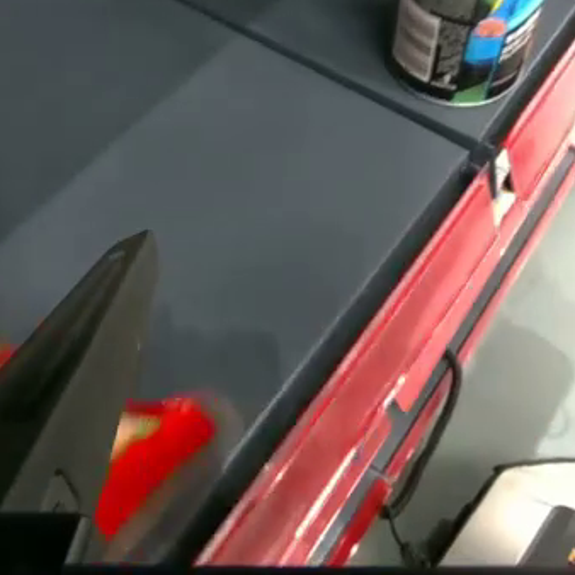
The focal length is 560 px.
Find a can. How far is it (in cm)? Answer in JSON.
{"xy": [466, 2], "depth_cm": 21.8}
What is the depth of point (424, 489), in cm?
103.8
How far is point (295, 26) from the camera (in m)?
0.292
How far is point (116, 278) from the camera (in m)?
0.105
